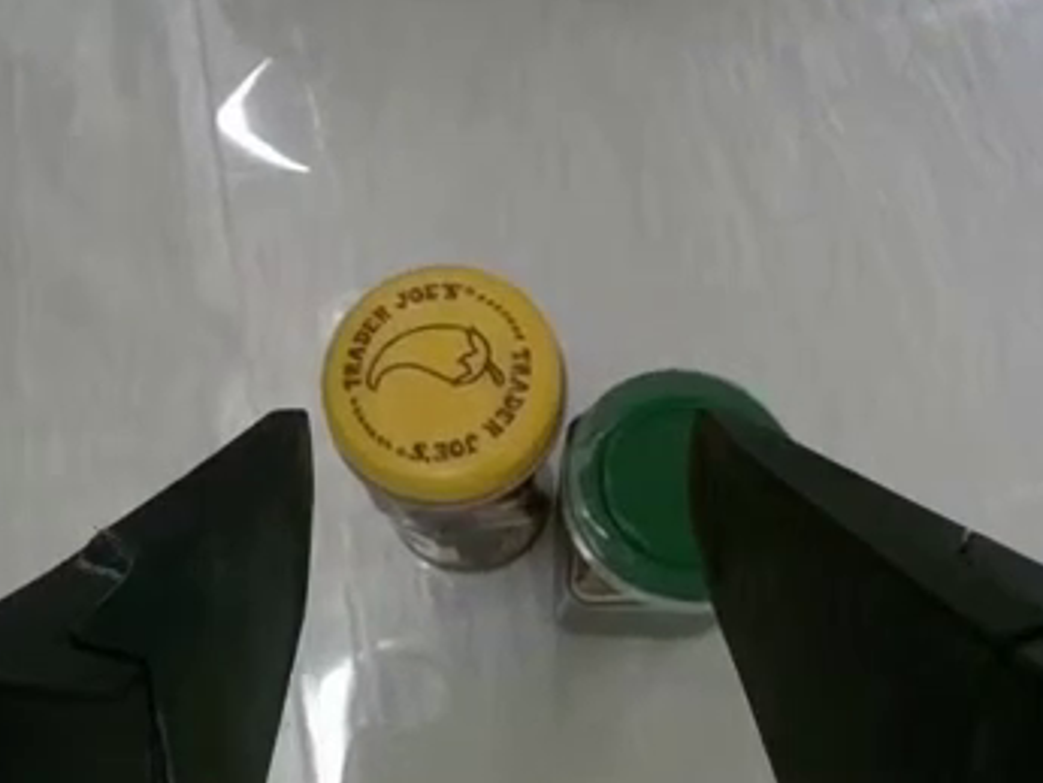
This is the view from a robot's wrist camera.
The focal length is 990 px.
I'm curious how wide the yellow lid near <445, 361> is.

approx. 48 millimeters

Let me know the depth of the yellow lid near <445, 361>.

approx. 197 millimeters

